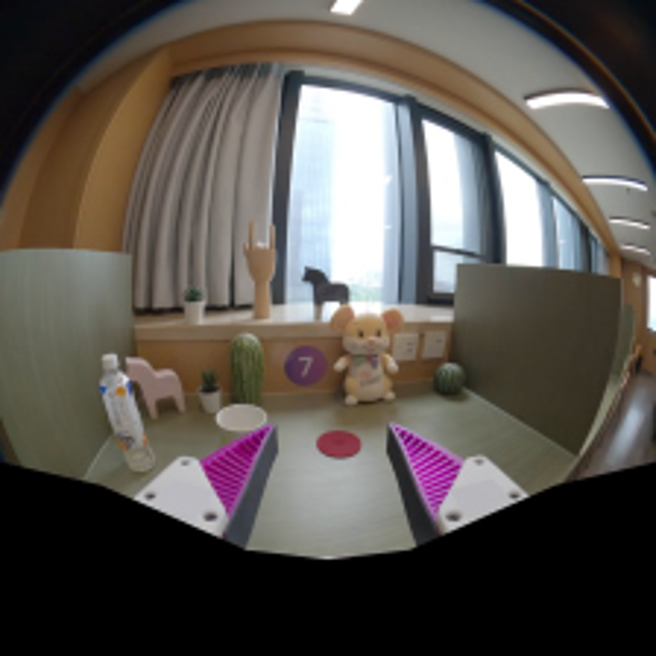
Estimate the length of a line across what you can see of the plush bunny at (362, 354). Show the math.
Real span ≈ 22.7 cm
Opposite edges: (357, 401), (368, 313)
Apparent span = sqrt((368 - 357)^2 + (401 - 313)^2) = 89 px
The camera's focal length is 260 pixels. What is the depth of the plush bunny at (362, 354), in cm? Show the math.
Distance = focal length * real span / apparent span = 260 * 22.7 / 89 = 66.3 cm
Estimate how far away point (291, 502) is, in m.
0.323
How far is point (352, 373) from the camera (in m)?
0.655
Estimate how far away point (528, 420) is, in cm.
46.5
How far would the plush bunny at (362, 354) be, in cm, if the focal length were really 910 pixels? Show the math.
Distance = focal length * real span / apparent span = 910 * 22.7 / 89 = 232.1 cm
